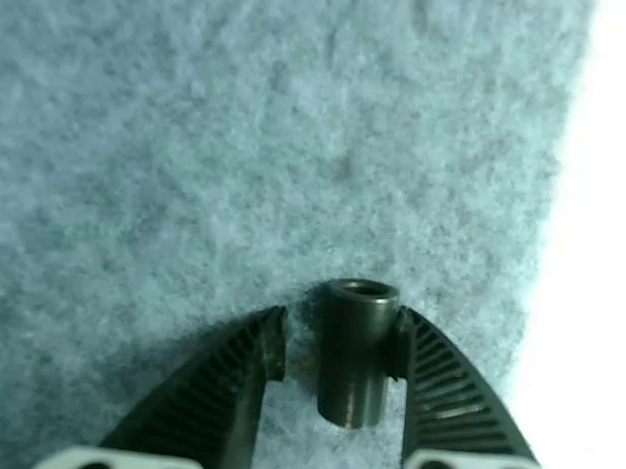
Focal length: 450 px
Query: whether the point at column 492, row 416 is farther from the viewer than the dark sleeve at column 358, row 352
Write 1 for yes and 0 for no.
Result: 0
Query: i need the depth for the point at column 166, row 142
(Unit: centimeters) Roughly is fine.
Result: Around 10 cm
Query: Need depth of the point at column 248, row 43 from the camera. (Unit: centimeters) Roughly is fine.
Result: Around 10 cm
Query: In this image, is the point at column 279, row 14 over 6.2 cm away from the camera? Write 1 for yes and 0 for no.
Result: 1
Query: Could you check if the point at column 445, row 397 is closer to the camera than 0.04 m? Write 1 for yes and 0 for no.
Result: 0
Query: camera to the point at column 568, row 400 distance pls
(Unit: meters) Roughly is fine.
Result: Around 0.15 m
